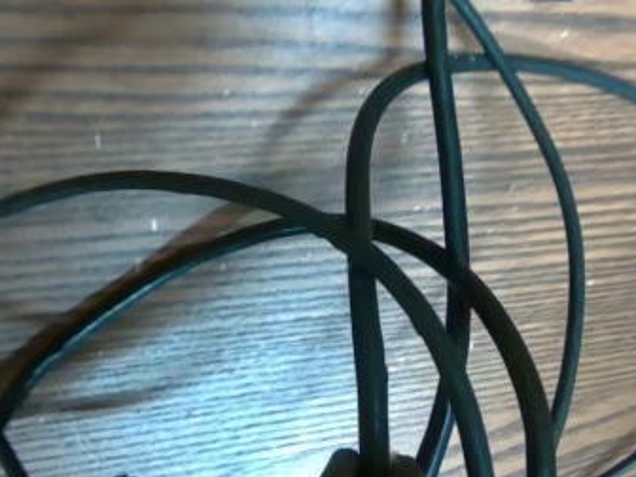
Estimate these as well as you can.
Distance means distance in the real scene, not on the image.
Can you estimate how far pixel (36,163) is from pixel (551,16)? No need to be exact.
13 cm
In this picture, how far from the camera is pixel (36,163)? No need to be exact.
14 cm
What's the distance from my viewpoint to pixel (89,436)? No need to be exact.
17 cm
Could you estimate how much farther pixel (563,383) is from the camera than pixel (551,16)? No need to be exact.
4 cm
Measure how much further back pixel (158,441) is relative to pixel (57,222). No need to be exact.
3 cm
please estimate depth for pixel (169,154)
No need to be exact.
15 cm
Measure how far pixel (89,436) and pixel (563,383) are from each other. No need to be exact.
14 cm
